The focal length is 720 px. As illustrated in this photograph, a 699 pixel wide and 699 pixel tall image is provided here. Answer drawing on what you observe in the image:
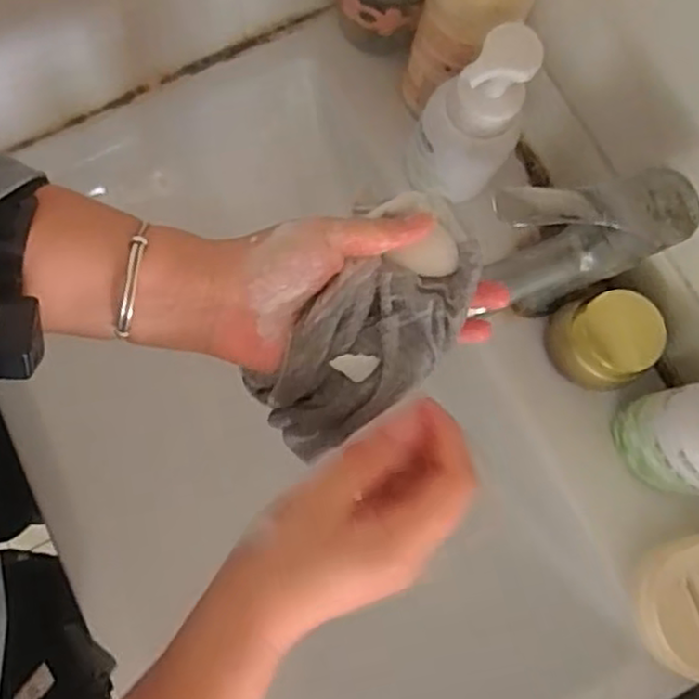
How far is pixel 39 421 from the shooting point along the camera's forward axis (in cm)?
52.7

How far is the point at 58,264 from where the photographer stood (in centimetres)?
32.2

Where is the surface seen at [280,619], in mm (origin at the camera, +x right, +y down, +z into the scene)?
(-31, 117, 320)

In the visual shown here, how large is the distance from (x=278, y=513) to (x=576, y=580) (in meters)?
0.325

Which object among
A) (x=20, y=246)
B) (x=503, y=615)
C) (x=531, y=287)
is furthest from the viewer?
(x=503, y=615)

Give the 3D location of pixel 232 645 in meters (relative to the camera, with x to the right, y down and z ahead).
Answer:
(-0.051, 0.126, 0.314)

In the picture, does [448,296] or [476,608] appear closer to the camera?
[448,296]

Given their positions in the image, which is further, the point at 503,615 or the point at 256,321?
the point at 503,615

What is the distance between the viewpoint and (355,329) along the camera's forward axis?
0.367m

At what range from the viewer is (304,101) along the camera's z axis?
0.621 meters

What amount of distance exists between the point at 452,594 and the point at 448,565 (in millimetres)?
22

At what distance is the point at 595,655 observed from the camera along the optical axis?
0.545 m

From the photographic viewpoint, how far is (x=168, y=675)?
31.5 centimetres

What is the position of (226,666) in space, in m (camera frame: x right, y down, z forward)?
(-0.053, 0.134, 0.312)

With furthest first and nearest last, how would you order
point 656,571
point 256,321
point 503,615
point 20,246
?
point 503,615, point 656,571, point 256,321, point 20,246

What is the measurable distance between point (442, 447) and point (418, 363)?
0.185ft

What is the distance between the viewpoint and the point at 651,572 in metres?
0.521

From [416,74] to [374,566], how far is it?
377 mm

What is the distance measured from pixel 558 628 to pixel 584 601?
0.090ft

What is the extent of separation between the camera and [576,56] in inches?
18.36

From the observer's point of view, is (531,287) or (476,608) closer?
(531,287)

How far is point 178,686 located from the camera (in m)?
0.311

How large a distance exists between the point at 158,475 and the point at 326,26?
0.401m
